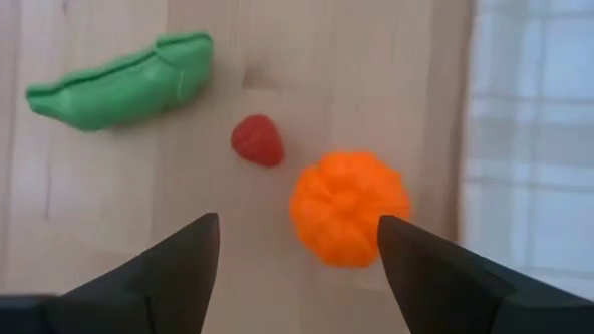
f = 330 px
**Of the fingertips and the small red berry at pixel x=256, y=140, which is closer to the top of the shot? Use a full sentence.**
The small red berry at pixel x=256, y=140 is closer to the top edge than the fingertips.

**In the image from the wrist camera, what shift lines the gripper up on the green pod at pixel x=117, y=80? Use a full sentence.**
You point straight at the green pod at pixel x=117, y=80 after moving 8.6 cm left and 4.4 cm up.

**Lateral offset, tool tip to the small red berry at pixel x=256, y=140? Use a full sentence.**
The left/right gap between the gripper fingers and the small red berry at pixel x=256, y=140 measures 1.8 cm left.

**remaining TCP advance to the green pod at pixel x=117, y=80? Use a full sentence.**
In the gripper's forward direction, the gap from the tips to the green pod at pixel x=117, y=80 measures 7.0 cm.

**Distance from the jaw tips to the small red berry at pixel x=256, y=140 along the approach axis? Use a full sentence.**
To be level with the small red berry at pixel x=256, y=140, the gripper must still advance 5.7 cm.

